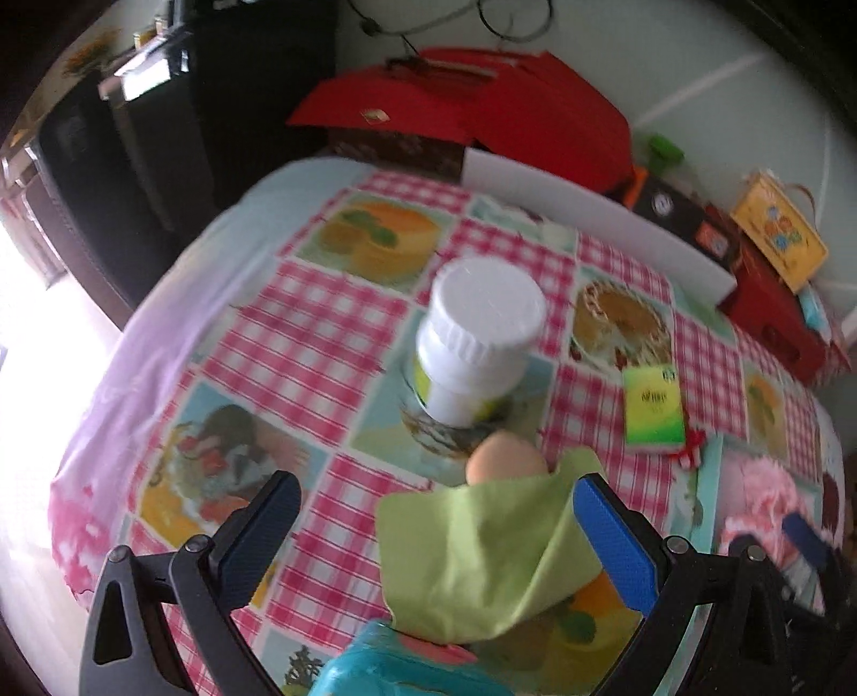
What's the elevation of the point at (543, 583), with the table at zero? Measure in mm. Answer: It's 26 mm up.
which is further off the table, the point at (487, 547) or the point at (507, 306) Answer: The point at (507, 306) is higher.
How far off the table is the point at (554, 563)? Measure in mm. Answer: It's 22 mm up.
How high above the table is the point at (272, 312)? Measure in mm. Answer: It's 0 mm up.
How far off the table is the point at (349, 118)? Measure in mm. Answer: Its height is 24 mm.
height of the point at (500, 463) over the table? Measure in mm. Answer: Its height is 15 mm.
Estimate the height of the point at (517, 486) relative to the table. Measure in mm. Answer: Its height is 20 mm.
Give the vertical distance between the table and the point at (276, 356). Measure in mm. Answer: Its height is 0 mm.
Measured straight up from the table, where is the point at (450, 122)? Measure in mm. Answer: It's 42 mm up.
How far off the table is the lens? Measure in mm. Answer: The camera is at 202 mm.
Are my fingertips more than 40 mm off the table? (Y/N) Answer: Y
